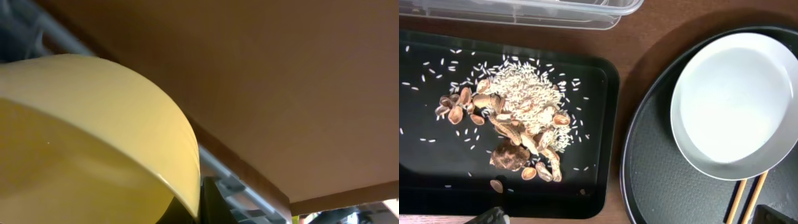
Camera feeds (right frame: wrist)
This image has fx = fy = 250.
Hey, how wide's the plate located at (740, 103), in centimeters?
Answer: 18.8 centimeters
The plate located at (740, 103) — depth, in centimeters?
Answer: 34.0 centimeters
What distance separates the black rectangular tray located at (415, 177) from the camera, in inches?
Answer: 11.6 inches
